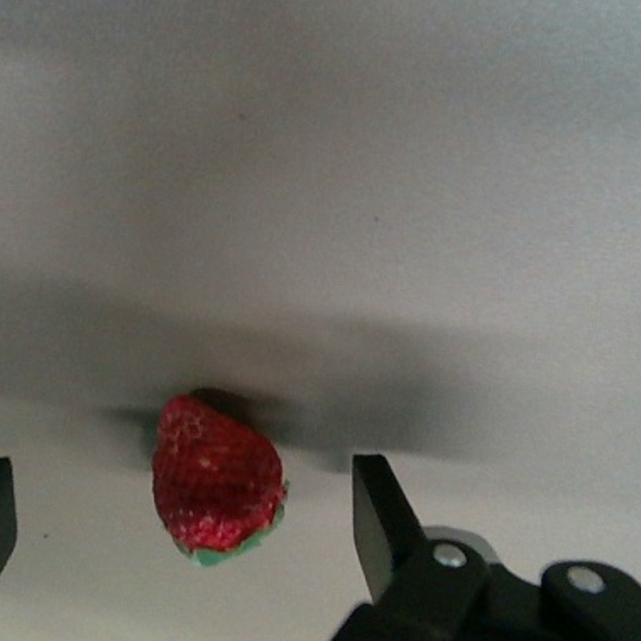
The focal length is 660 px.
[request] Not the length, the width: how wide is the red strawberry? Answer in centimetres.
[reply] 3.0
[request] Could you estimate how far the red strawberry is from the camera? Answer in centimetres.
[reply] 14.7
